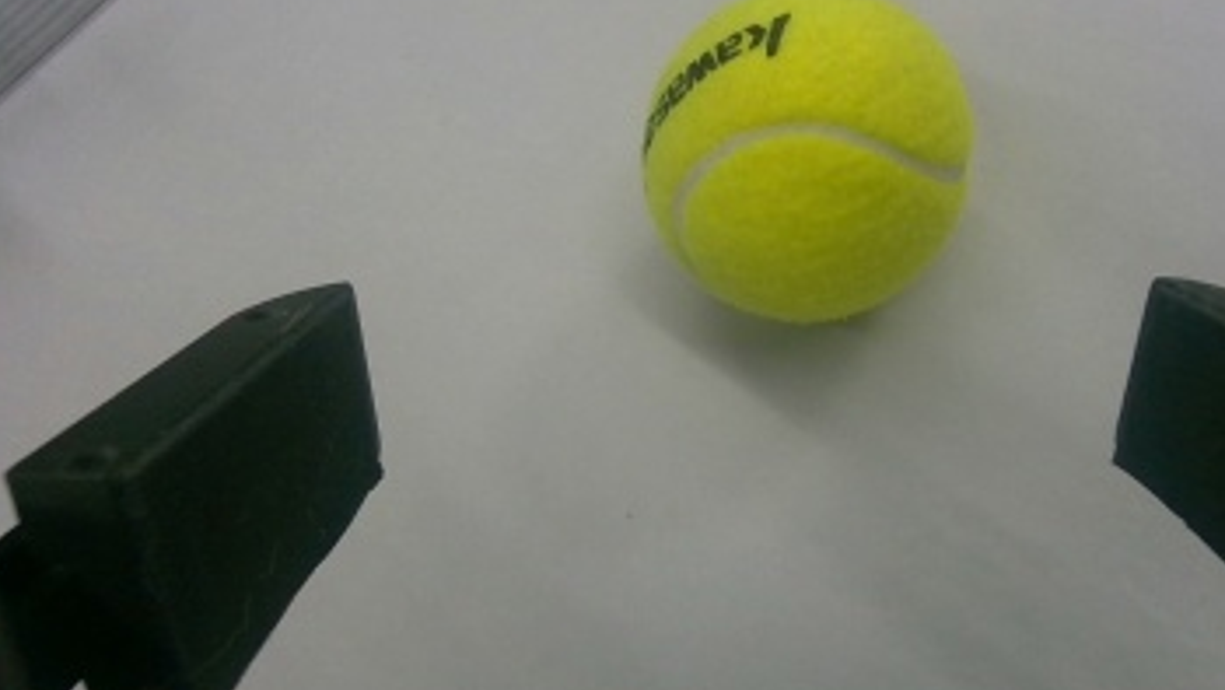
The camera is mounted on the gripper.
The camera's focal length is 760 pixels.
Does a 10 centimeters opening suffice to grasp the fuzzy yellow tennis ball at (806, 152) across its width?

Yes.

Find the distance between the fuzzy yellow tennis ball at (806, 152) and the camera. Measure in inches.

Maybe 5.0 inches.

